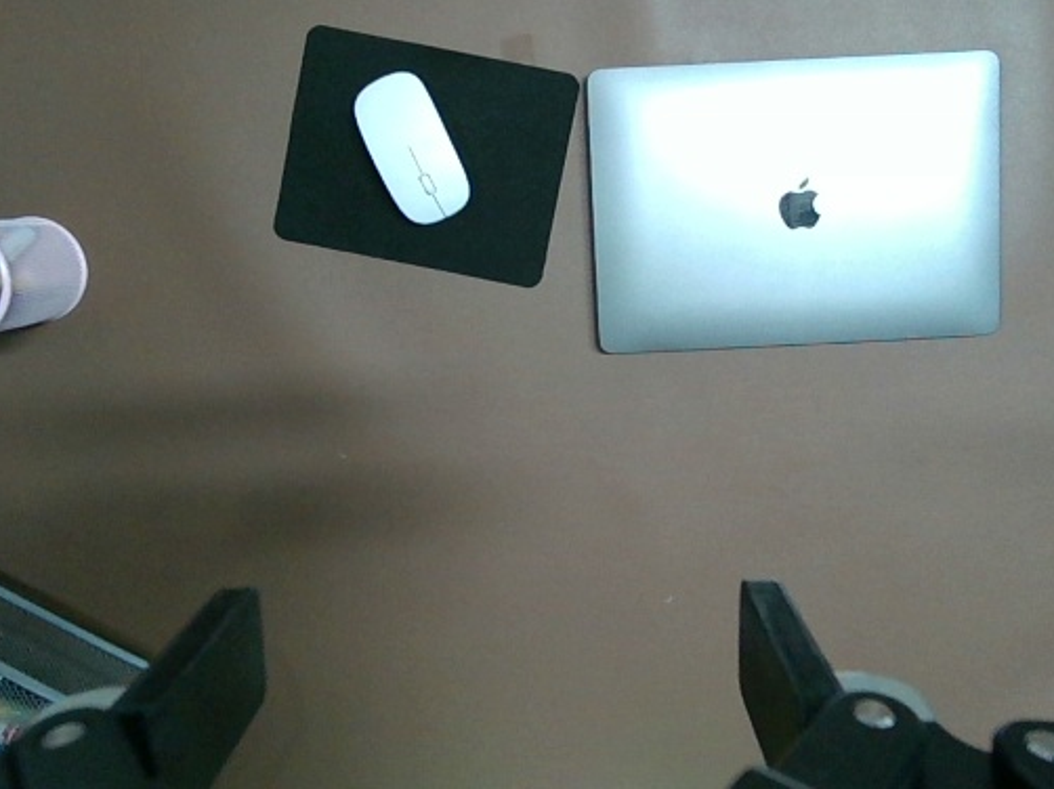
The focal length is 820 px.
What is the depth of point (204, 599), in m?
0.647
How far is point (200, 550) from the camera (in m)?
0.643
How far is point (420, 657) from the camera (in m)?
0.649
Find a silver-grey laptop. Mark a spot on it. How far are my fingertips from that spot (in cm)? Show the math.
Where the fingertips would meet: pixel (505, 601), depth ≈ 16.4 cm
Silver-grey laptop: pixel (786, 202), depth ≈ 60.3 cm
Ahead = object depth - fingertip depth = 60.3 - 16.4 = 43.9 cm
Right of the fingertips ≈ 18.0 cm
Down from the fingertips ≈ -13.0 cm
Straight-line distance = sqrt(ahead^2 + right^2 + down^2) = sqrt(43.9^2 + 18.0^2 + (-13.0)^2) = 49.2 cm
